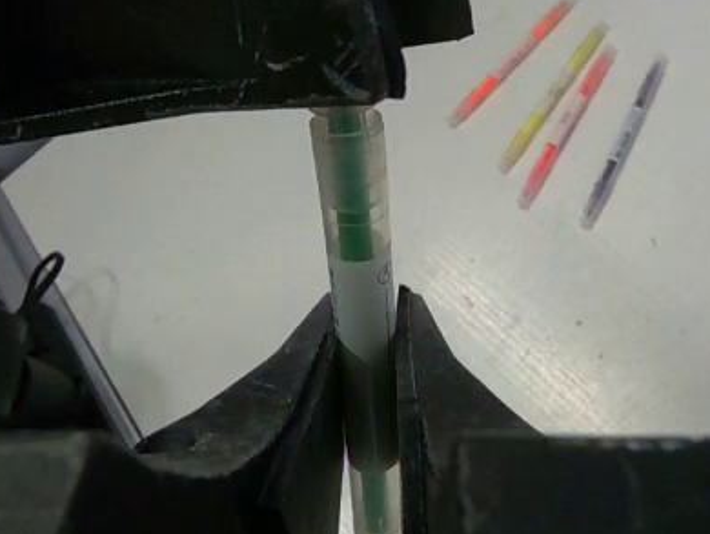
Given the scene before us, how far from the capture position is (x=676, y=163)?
48.6cm

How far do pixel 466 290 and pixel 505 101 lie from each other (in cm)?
16.2

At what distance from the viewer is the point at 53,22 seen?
104mm

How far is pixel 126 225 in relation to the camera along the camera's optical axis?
2.101 feet

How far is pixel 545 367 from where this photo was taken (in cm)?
46.3

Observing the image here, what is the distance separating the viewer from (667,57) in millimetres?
522

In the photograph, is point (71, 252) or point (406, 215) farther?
point (71, 252)

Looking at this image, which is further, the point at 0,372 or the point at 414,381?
the point at 0,372

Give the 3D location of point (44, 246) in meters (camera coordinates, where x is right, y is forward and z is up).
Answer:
(-0.281, 0.665, 0.019)

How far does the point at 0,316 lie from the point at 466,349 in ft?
1.006

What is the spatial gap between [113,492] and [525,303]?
462 mm

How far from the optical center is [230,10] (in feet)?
0.272

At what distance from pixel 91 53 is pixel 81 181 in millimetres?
623

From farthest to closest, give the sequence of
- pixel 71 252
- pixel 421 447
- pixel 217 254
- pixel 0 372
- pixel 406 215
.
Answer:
pixel 71 252 → pixel 217 254 → pixel 406 215 → pixel 0 372 → pixel 421 447

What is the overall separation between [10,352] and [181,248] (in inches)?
6.59

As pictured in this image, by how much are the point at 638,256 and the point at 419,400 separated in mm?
423

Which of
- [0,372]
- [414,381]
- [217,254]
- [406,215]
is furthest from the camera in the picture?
[217,254]

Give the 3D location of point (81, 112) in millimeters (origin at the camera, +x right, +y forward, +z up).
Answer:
(-39, 104, 22)

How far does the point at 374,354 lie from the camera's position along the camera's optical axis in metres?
0.116

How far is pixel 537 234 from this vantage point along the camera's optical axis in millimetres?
501

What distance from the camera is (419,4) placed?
86mm

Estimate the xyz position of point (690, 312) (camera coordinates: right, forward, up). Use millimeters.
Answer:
(214, 444, -29)

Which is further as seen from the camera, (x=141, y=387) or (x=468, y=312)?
(x=141, y=387)
